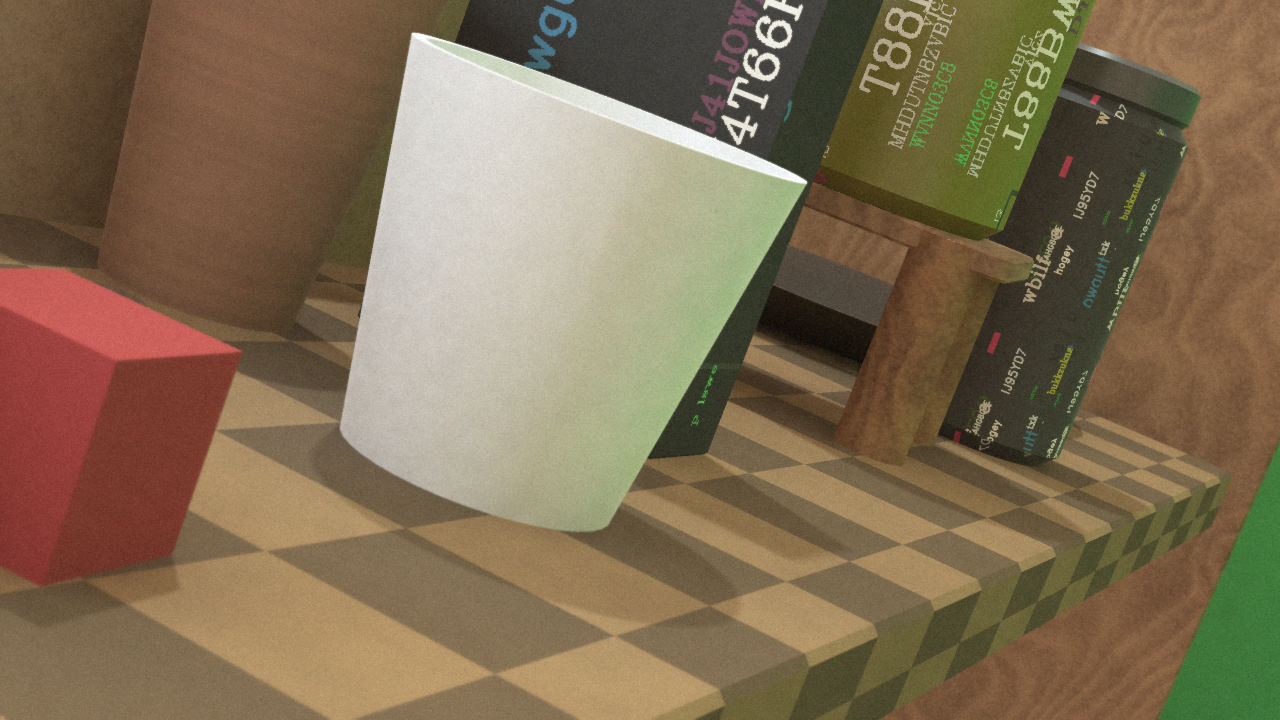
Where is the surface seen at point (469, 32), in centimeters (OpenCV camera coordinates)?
(-4.5, -8.6, 53.0)

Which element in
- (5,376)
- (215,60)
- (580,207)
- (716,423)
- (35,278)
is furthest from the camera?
(716,423)

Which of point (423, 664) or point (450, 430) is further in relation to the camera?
point (450, 430)

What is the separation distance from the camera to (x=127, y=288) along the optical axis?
0.477 metres

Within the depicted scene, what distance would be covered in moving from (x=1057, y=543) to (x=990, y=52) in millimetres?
150

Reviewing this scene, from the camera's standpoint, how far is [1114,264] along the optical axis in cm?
71.8

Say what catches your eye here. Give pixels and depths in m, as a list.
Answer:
- cup [543, 285]: 0.386 m

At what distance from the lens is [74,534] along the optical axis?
282 millimetres

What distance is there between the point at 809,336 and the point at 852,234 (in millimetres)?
236

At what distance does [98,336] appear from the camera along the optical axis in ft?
0.927

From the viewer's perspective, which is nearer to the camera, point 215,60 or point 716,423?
point 215,60

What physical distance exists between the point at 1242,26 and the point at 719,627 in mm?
700

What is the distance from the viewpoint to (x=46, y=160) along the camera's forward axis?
512 millimetres

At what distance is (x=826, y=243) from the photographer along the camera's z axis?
107.5 cm

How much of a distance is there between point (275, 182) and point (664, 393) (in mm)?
118

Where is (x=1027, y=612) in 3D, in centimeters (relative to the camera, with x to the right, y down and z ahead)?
(11.3, 7.4, 59.1)

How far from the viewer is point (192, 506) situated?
0.338 m

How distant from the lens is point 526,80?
45.2 cm
